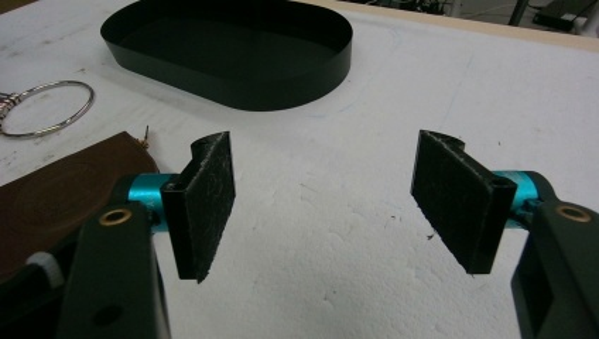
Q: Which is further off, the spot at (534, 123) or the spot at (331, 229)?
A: The spot at (534, 123)
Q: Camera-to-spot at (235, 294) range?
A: 6.3 inches
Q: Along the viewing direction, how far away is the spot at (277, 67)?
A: 12.1 inches
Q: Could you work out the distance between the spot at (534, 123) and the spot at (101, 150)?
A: 12.1 inches
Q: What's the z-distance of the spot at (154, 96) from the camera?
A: 11.4 inches
